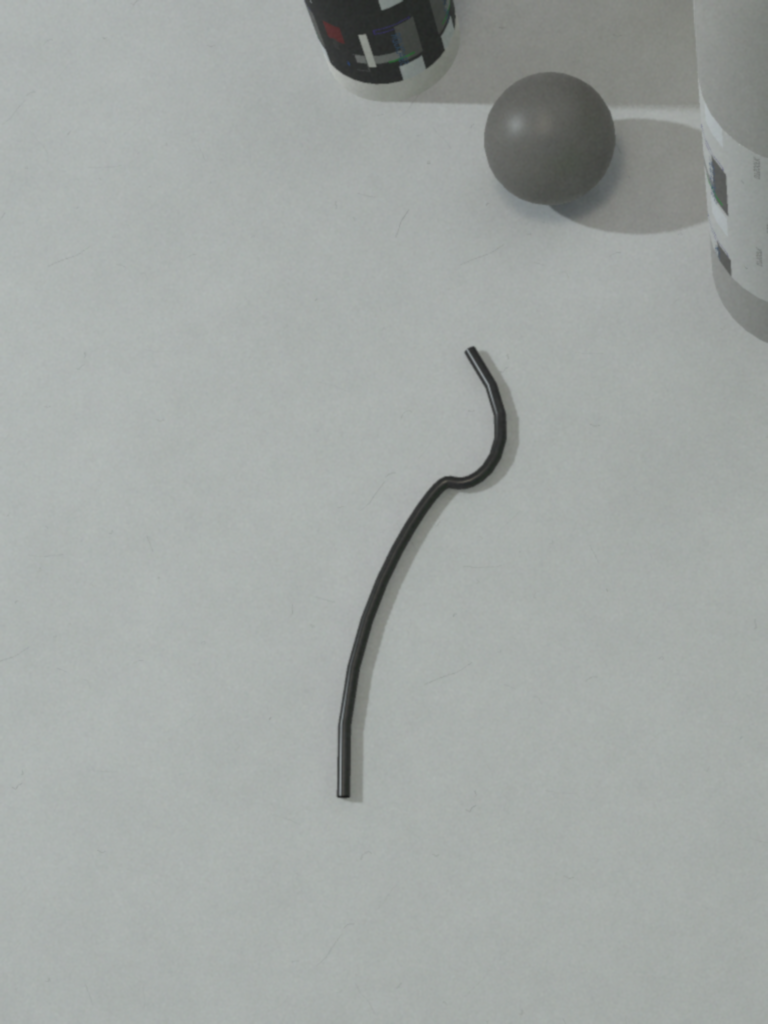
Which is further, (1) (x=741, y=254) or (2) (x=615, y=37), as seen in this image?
(2) (x=615, y=37)

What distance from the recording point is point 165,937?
83.4 centimetres

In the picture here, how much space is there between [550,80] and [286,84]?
145mm

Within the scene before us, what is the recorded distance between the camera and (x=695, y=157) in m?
0.914

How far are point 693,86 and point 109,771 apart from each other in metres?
0.395

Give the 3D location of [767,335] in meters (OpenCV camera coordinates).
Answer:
(0.161, -0.074, 0.870)

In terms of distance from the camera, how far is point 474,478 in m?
0.874

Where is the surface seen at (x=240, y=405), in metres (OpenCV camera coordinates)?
(-0.063, -0.047, 0.912)

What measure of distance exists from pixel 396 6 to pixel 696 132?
0.474 feet

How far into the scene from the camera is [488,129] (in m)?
0.890

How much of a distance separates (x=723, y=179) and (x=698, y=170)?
0.138m

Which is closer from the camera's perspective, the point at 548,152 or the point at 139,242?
the point at 548,152

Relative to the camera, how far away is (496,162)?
887 millimetres

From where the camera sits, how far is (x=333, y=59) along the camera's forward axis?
93.8 centimetres

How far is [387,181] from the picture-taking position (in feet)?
3.078

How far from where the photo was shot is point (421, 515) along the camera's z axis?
0.873m

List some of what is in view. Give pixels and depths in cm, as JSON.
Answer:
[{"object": "ball", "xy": [549, 138], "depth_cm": 87.0}]

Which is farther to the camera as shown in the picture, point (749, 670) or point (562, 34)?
point (562, 34)
